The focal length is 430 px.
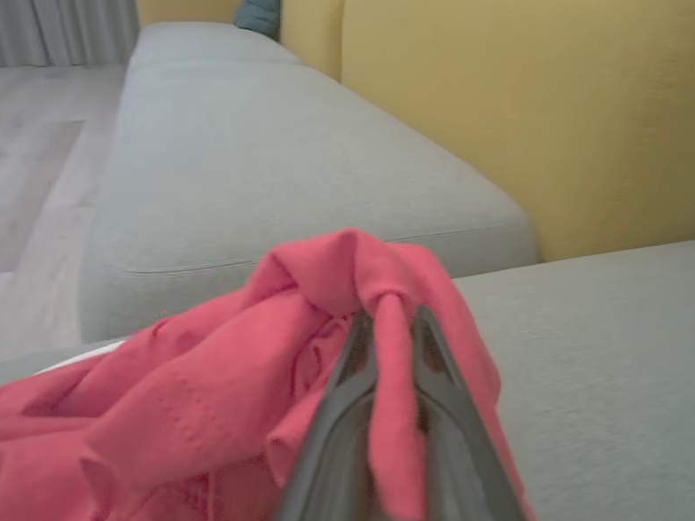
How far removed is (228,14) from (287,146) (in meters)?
1.983

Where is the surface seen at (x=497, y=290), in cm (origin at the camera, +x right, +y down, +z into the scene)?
(12.8, 2.5, 35.8)

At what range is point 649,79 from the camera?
463 millimetres

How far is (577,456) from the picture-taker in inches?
8.07

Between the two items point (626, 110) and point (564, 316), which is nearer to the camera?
point (564, 316)

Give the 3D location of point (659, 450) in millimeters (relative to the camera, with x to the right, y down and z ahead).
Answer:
(165, 101, 206)

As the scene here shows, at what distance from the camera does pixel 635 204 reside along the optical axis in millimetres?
529

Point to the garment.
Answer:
[367,298]

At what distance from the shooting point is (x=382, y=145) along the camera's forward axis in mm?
693

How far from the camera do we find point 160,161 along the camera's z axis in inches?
24.00

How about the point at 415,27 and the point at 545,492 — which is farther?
the point at 415,27

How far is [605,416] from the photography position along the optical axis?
0.227 meters

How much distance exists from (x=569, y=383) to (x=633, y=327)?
0.095 metres

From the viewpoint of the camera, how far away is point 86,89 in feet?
7.979

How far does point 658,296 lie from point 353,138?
1.638ft

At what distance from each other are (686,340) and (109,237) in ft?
1.762

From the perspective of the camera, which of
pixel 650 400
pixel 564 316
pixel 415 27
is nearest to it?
pixel 650 400

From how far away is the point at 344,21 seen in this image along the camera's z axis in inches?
52.88
